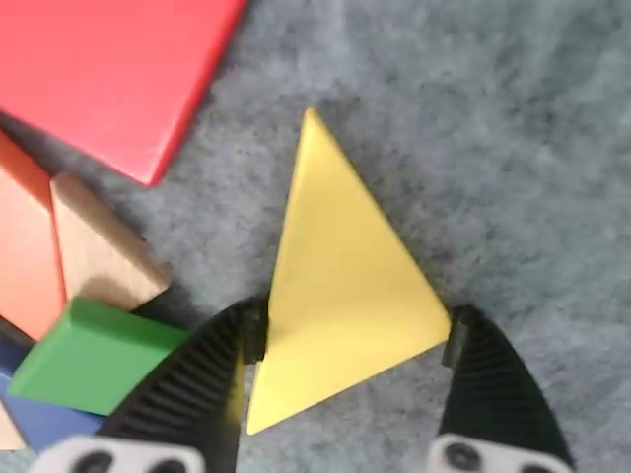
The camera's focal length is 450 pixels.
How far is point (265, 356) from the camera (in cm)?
12.0
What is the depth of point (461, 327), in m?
0.109
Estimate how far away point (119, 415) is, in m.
0.082
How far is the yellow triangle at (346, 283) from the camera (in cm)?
11.3
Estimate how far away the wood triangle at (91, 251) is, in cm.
12.0
